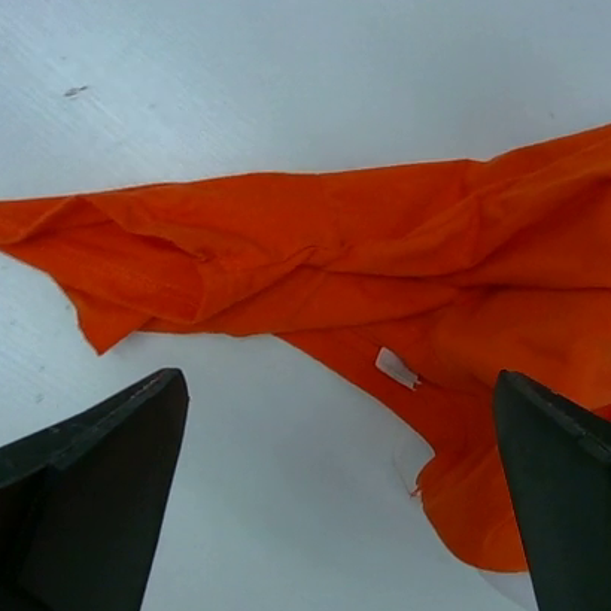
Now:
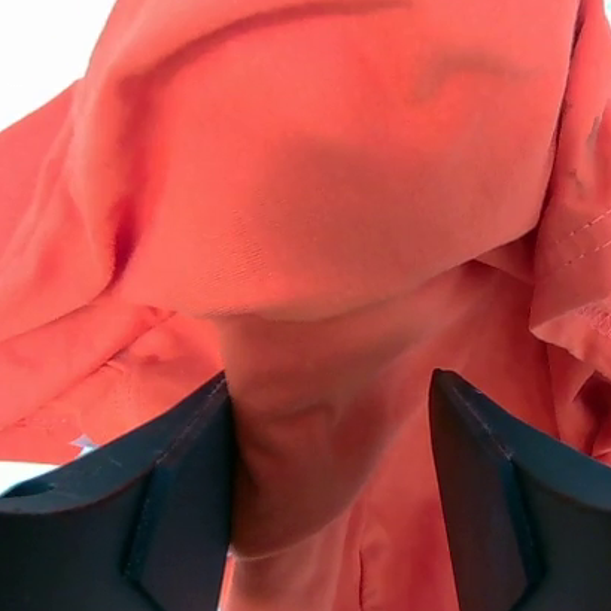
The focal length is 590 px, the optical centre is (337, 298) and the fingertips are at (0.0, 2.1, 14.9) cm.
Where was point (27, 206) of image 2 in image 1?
[443, 209]
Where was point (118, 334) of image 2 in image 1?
[434, 301]
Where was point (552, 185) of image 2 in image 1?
out of view
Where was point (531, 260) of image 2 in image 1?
out of view
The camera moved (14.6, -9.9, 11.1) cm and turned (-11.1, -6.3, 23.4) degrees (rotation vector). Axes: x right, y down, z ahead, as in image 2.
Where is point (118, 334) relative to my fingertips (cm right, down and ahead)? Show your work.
Match in image 1: (434, 301)
Lens distortion: small
With the camera's turn undone = (434, 301) rotated by (11.1, 6.3, -23.4) degrees = (473, 132)
Shift in x = 473 - 118 = 355 px
Pixels from centre = 473 - 337 = 136 px
Depth = (focal length * move right - pixels from centre * move ahead) / shift = (590 * 14.6 - 136 * 11.1) / 355 = (8614 - 1509.6) / 355 = 7104.4 / 355 = 20.0 cm
Right of the camera = (x - centre x) * depth / focal length = (118 - 337) * 20.0 / 590 = -7.4 cm
Down from the camera = (y - centre y) * depth / focal length = (334 - 298) * 20.0 / 590 = 1.2 cm
Offset = (right, down, depth) - fingertips = (-7.4, 1.2, 20.0) - (0.0, 2.1, 14.9) = (-7.4, -0.9, 5.1) cm
Between the fingers? no
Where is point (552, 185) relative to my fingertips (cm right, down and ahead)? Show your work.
Match in image 1: out of view, so can't triangulate
Estimated depth ≈ 14.2 cm
Right of the camera = (x - centre x) * depth / focal length = (552 - 337) * 14.2 / 590 = 5.2 cm
Down from the camera = (y - centre y) * depth / focal length = (185 - 298) * 14.2 / 590 = -2.7 cm
Offset = (right, down, depth) - fingertips = (5.2, -2.7, 14.2) - (0.0, 2.1, 14.9) = (5.2, -4.8, -0.7) cm
Between the fingers? no
